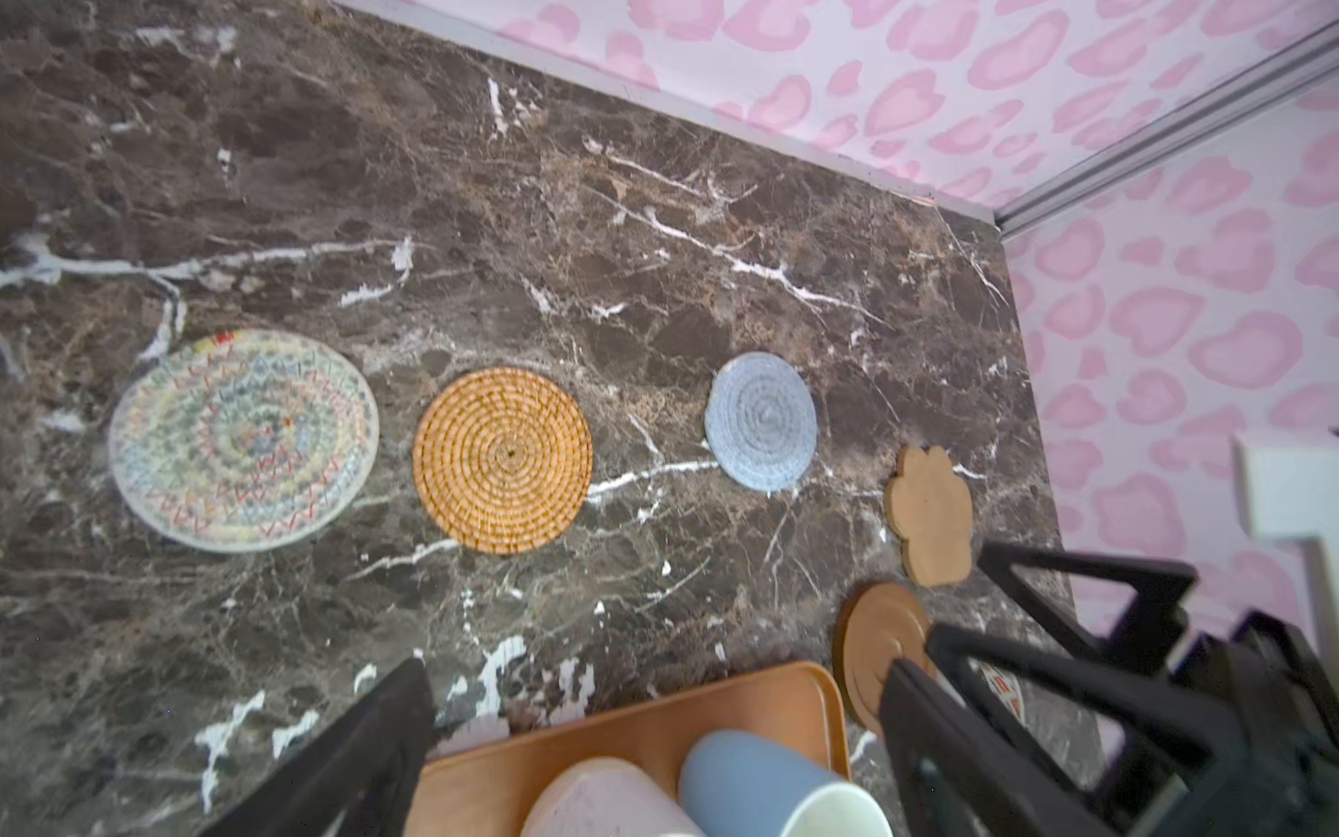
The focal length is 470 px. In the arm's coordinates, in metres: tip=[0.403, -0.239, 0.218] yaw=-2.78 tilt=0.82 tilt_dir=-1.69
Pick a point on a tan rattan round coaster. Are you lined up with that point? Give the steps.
Tan rattan round coaster: at (504, 434)
Going straight down, the gripper lands at: (490, 594)
Error right in the image ≈ 0.001 m
Error up in the image ≈ 0.088 m
Image right, in the arm's axes = (cos(yaw), sin(yaw)) = (cos(-2.78), sin(-2.78)) = (-0.935, -0.354)
Image up, in the arm's axes = (-sin(yaw), cos(yaw)) = (0.354, -0.935)
Move = error right × image right + error up × image up = 0.001 × (-0.935, -0.354) + 0.088 × (0.354, -0.935) = (0.030, -0.083) m
Goal = tip + move = (0.403, -0.239) + (0.030, -0.083) = (0.433, -0.322) m
Distance to move = √(0.030² + (-0.083)²) = 0.088 m
Lined up (within 0.02 m)? 0.088 ≥ 0.02, so no
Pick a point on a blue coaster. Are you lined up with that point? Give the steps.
Blue coaster: at (760, 405)
Going straight down, the gripper lands at: (490, 594)
Error right in the image ≈ 0.196 m
Error up in the image ≈ 0.125 m
Image right, in the arm's axes = (cos(yaw), sin(yaw)) = (cos(-2.78), sin(-2.78)) = (-0.935, -0.354)
Image up, in the arm's axes = (-sin(yaw), cos(yaw)) = (0.354, -0.935)
Move = error right × image right + error up × image up = 0.196 × (-0.935, -0.354) + 0.125 × (0.354, -0.935) = (-0.139, -0.186) m
Goal = tip + move = (0.403, -0.239) + (-0.139, -0.186) = (0.264, -0.425) m
Distance to move = √((-0.139)² + (-0.186)²) = 0.232 m
Lined up (within 0.02 m)? 0.232 ≥ 0.02, so no
